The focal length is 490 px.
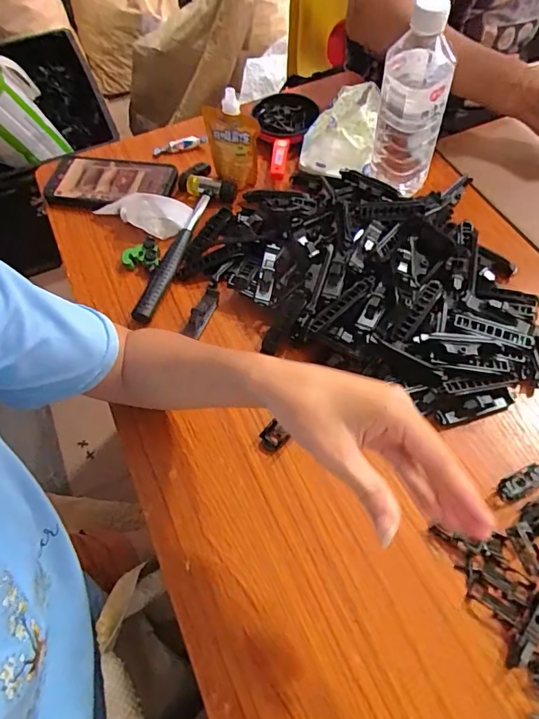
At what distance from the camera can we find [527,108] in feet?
2.02

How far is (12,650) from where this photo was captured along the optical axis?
0.28 metres

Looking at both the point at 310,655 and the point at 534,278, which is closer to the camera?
the point at 310,655

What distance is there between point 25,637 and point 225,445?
0.692 feet

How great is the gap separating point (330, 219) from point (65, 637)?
47.0 cm

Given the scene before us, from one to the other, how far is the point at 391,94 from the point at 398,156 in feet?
0.30

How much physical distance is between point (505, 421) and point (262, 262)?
292 mm

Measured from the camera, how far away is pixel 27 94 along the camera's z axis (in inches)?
44.54

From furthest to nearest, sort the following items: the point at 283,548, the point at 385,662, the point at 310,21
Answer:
the point at 310,21
the point at 283,548
the point at 385,662

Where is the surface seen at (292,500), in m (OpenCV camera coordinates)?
(0.020, 0.123, 0.427)

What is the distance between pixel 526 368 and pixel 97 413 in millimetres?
902

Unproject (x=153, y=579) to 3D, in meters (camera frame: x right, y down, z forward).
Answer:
(-0.108, 0.205, 0.456)

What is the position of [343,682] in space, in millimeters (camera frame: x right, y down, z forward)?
(54, 236, 359)

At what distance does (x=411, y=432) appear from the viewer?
0.844ft

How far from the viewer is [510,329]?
477mm

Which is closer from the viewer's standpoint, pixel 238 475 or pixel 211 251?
pixel 238 475

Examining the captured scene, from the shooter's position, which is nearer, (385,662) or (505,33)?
(385,662)

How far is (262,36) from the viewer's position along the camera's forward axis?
1844 millimetres

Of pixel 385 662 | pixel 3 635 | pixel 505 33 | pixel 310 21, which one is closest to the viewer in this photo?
pixel 3 635

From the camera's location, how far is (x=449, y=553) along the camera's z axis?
40.1cm

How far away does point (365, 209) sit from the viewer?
52.9 cm

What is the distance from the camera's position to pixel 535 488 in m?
0.42

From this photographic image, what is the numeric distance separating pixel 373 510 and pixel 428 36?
18.08 inches
